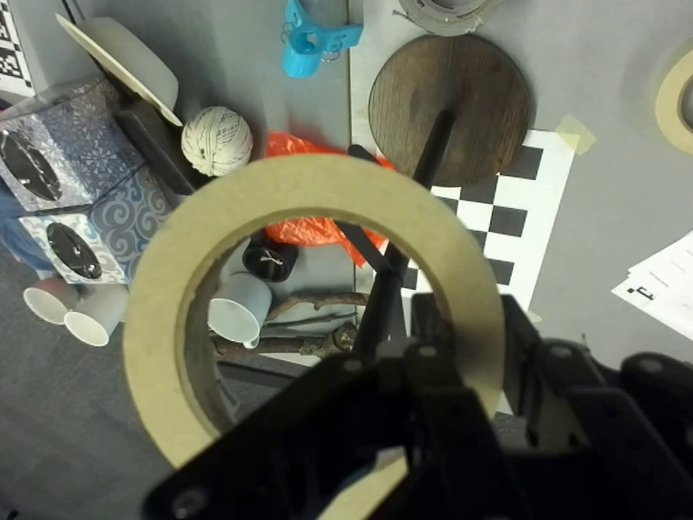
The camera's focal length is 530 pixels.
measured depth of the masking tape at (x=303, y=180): 14.8 cm
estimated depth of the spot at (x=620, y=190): 57.3 cm
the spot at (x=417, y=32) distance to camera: 53.3 cm
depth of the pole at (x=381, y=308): 33.9 cm
